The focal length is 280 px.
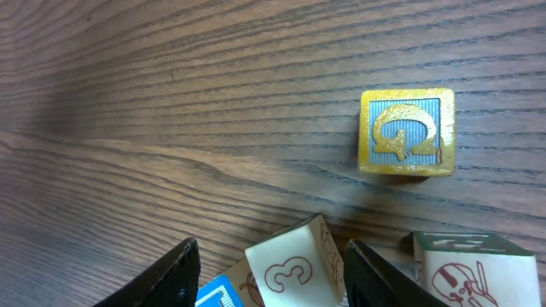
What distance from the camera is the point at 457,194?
4.40 inches

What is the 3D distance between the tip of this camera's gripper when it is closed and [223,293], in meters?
0.035

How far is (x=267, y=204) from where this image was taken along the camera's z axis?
0.141 metres

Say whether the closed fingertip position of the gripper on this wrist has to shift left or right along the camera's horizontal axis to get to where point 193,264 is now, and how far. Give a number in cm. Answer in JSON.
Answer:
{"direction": "left", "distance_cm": 2.5}

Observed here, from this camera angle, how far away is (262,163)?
0.143 m

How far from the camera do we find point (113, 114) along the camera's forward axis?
183 mm

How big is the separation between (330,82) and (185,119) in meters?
0.085

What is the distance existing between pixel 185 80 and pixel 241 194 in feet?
0.249

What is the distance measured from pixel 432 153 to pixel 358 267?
0.044 metres

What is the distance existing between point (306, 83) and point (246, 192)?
0.064 metres

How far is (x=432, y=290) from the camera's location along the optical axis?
0.286 ft

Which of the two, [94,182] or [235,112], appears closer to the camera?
[235,112]

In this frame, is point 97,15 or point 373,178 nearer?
point 373,178

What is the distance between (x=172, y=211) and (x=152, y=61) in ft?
0.311

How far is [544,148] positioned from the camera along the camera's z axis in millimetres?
103

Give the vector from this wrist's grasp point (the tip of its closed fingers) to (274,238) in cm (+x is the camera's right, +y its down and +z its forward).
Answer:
(0.2, -0.1, 1.3)

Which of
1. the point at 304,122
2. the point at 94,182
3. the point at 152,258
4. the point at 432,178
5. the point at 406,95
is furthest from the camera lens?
the point at 94,182

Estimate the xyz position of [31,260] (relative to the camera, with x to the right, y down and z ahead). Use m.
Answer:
(-0.177, 0.080, 0.204)

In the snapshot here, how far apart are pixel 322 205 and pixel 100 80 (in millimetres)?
171

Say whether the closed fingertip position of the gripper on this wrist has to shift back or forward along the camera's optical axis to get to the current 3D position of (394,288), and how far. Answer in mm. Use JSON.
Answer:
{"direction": "back", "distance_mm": 34}

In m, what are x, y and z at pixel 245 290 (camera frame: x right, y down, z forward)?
(-0.011, 0.058, 0.116)

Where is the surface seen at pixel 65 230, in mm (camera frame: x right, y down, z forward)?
(-145, 55, 193)

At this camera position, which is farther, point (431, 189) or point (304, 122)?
point (304, 122)

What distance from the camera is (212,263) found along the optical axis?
0.150 metres

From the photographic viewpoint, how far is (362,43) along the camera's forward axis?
0.129 m

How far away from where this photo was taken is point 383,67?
125 mm

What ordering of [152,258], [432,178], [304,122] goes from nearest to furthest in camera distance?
[432,178]
[304,122]
[152,258]
